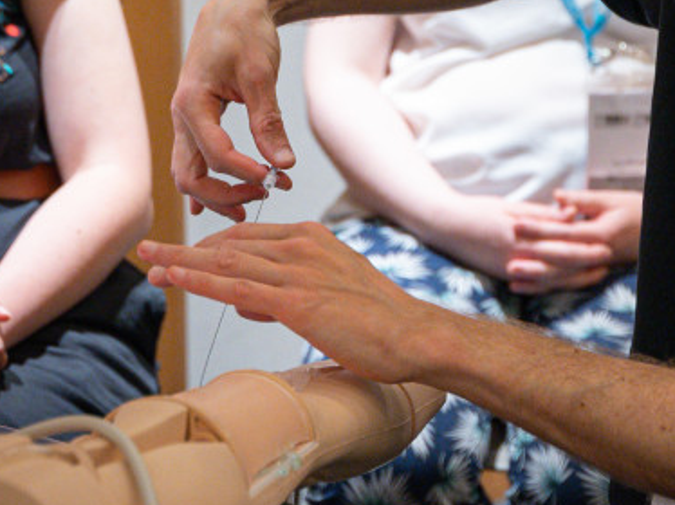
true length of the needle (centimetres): 15.4
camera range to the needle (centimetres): 108.9
